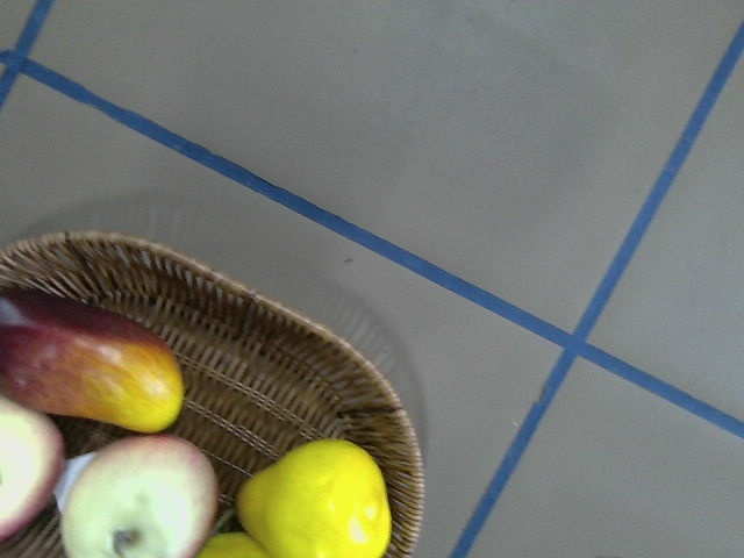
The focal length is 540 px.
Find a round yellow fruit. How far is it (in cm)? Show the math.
Position in the image: (316, 505)
Edge pixels: (237, 498), (386, 498)
Size in pixels = 386 - 237 = 149 px
True size ~ 8.0 cm
Distance from the camera = focal length * true size / size in pixels = 540 * 8.0 / 149 = 29.0 cm
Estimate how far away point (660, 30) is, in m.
0.334
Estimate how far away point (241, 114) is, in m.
0.333
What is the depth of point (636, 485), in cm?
35.7
